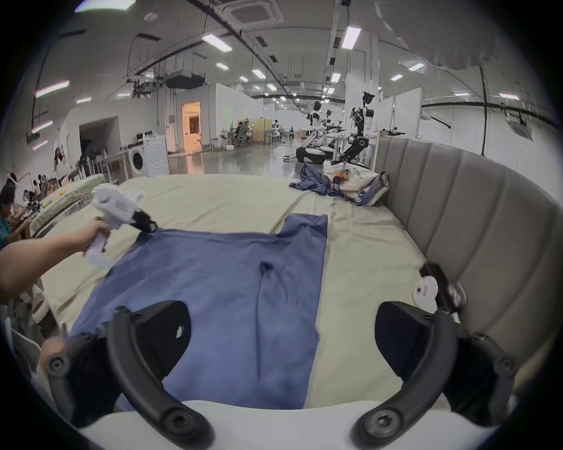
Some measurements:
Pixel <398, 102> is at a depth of 1881mm.
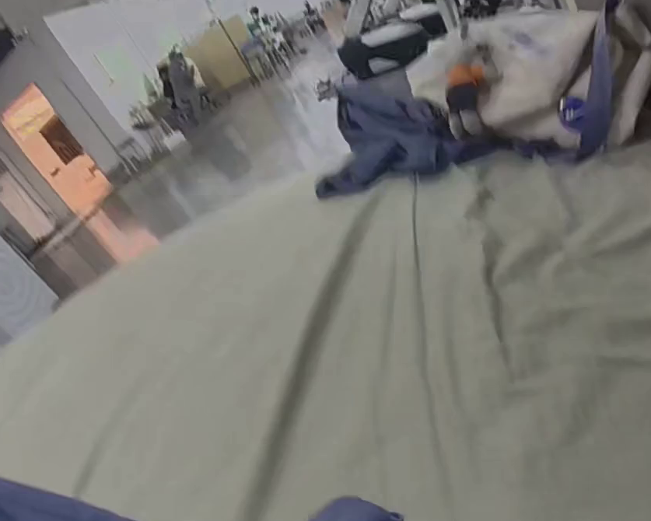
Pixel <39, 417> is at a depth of 599mm.
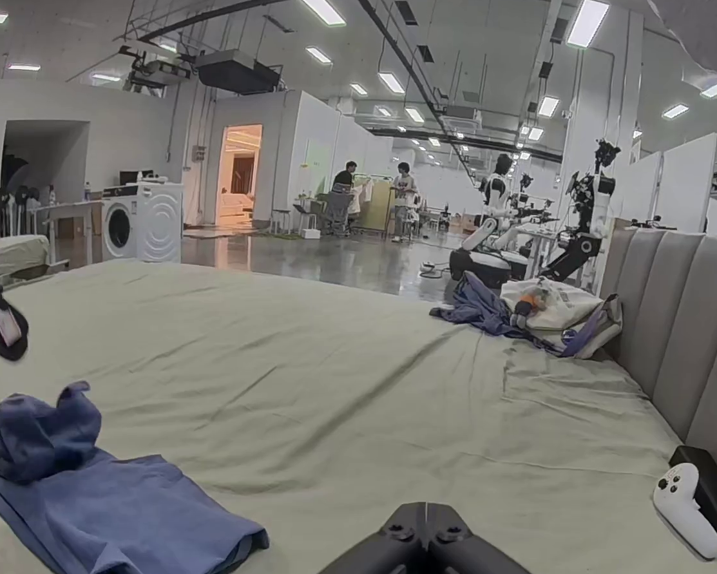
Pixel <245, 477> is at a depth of 325mm.
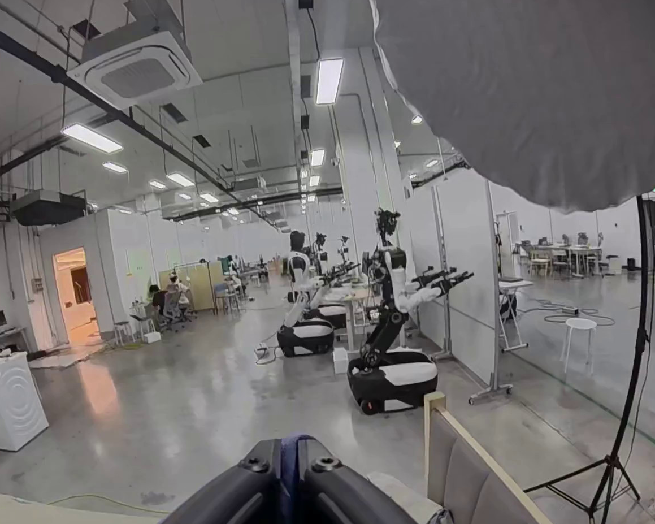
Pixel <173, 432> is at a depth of 2215mm.
